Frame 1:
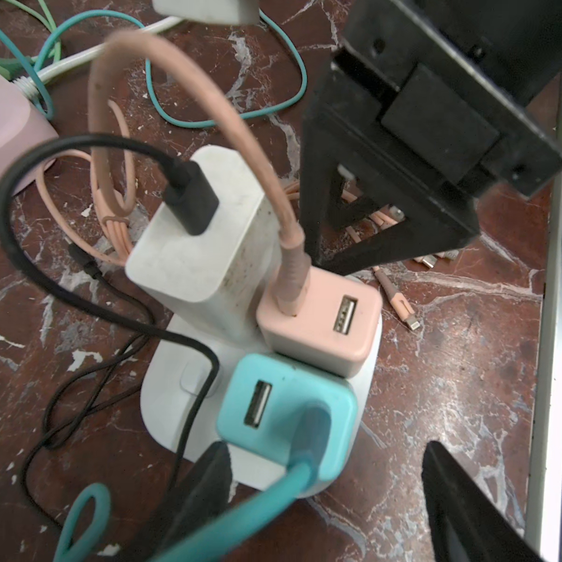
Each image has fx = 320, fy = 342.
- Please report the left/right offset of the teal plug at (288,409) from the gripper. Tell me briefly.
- Maybe 1.0cm to the left.
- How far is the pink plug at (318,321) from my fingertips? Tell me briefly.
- Approximately 3.9cm.
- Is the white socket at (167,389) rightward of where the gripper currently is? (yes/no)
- No
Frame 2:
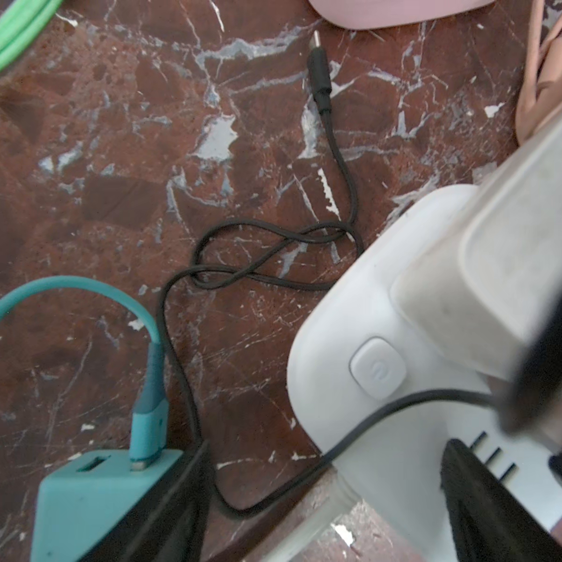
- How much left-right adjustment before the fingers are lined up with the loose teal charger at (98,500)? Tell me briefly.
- Looks like 7.2cm to the left.
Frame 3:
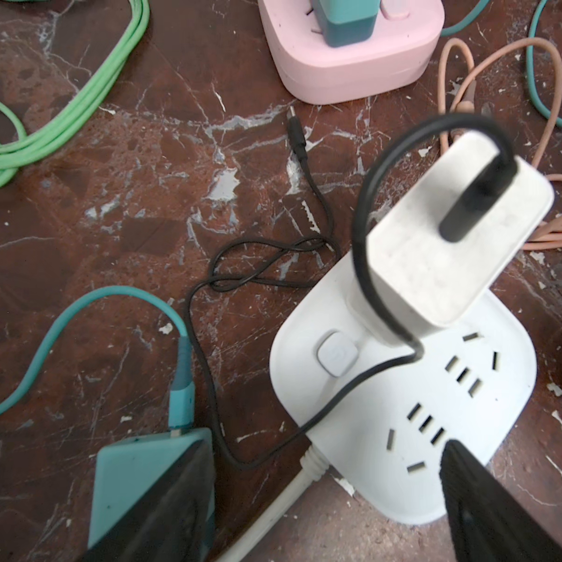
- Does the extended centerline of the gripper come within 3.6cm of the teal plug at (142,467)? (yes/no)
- No
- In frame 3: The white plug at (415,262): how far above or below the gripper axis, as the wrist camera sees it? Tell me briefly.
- A correction of 5.4cm up.
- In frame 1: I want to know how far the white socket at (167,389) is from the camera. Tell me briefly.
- Roughly 13.8cm.
